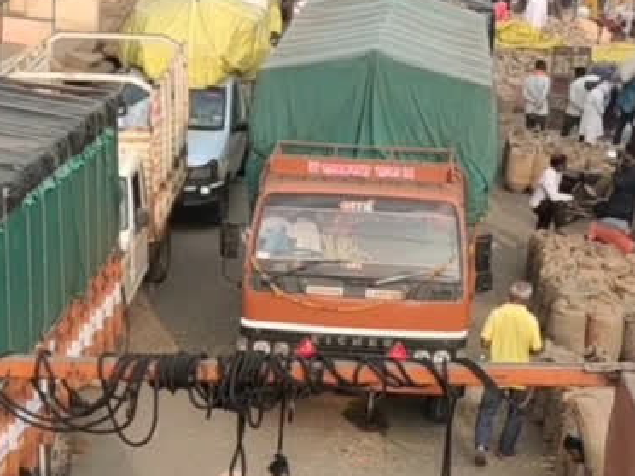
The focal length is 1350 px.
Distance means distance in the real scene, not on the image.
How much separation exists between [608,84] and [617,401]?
52.0 ft

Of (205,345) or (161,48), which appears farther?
(161,48)

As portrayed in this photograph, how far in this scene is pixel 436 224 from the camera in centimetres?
1041

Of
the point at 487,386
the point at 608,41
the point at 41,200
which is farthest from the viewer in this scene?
the point at 608,41

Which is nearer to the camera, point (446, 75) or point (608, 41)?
point (446, 75)

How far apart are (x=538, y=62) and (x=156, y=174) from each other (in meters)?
9.19

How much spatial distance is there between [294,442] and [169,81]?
18.4 feet

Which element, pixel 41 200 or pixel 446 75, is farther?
pixel 446 75

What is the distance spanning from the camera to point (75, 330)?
9759 millimetres

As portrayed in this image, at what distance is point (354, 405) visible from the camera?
37.1ft

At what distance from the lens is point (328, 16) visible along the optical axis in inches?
619

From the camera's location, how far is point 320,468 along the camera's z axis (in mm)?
10098

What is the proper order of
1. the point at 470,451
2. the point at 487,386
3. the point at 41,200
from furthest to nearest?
1. the point at 470,451
2. the point at 41,200
3. the point at 487,386

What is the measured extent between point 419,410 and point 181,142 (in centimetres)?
572

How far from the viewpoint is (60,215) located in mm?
9282

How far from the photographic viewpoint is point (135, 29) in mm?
18059

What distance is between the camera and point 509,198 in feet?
60.2

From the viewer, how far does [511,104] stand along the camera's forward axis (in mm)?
22748

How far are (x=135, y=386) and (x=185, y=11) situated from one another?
1342 centimetres

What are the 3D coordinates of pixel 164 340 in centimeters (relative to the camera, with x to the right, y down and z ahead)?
(-141, 95, 1253)

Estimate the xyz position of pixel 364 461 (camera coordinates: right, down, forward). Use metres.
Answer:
(0.36, 1.71, 10.27)

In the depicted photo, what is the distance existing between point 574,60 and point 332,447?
15.6m

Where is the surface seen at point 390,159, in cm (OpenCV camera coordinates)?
(63, -68, 1178)
